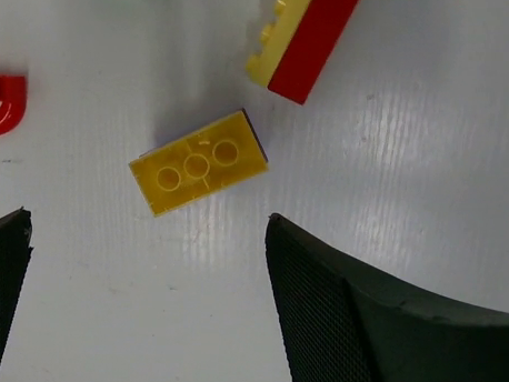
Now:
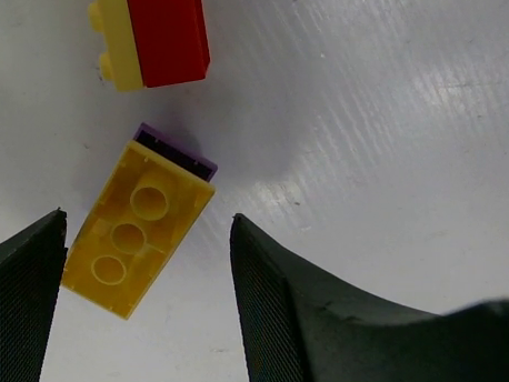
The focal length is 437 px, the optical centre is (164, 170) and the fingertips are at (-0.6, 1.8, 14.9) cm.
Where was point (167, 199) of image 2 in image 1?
[237, 158]
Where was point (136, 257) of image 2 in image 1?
[191, 180]
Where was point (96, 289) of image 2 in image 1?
[151, 186]
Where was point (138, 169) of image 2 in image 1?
[233, 129]
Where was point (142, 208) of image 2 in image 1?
[218, 154]
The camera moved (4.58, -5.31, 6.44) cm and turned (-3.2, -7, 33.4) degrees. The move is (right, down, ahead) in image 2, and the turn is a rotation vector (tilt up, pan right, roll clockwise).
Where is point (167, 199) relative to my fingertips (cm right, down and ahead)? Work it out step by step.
In image 1: (237, 158)
Lens distortion: small
Without the rotation = (237, 158) rotated by (3.2, 7, -33.4) degrees = (264, 79)
Disparity in y = 79 - 199 = -120 px
Pixels from centre = 79 - 170 = -91 px
Depth = (focal length * move down - pixels from centre * move ahead) / disparity = (437 * (-5.31) - (-91) * 6.44) / (-120) = (-2320.47 - (-586.04)) / (-120) = -1734.43 / (-120) = 14.5 cm
Right of the camera = (x - centre x) * depth / focal length = (167 - 164) * 14.5 / 437 = 0.1 cm
Down from the camera = (y - centre y) * depth / focal length = (199 - 170) * 14.5 / 437 = 1.0 cm
Offset = (right, down, depth) - fingertips = (0.1, 1.0, 14.5) - (-0.6, 1.8, 14.9) = (0.7, -0.8, -0.4) cm
Between the fingers? yes
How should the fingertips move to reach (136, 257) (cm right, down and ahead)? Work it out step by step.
In image 1: (191, 180)
Lens distortion: small
Without the rotation = (191, 180) rotated by (3.2, 7, -33.4) degrees = (236, 125)
Disparity in y = 125 - 257 = -132 px
Pixels from centre = 125 - 170 = -45 px
Depth = (focal length * move down - pixels from centre * move ahead) / disparity = (437 * (-5.31) - (-45) * 6.44) / (-132) = (-2320.47 - (-289.8)) / (-132) = -2030.67 / (-132) = 15.4 cm
Right of the camera = (x - centre x) * depth / focal length = (136 - 164) * 15.4 / 437 = -1.0 cm
Down from the camera = (y - centre y) * depth / focal length = (257 - 170) * 15.4 / 437 = 3.1 cm
Offset = (right, down, depth) - fingertips = (-1.0, 3.1, 15.4) - (-0.6, 1.8, 14.9) = (-0.4, 1.3, 0.5) cm
Between the fingers? maybe
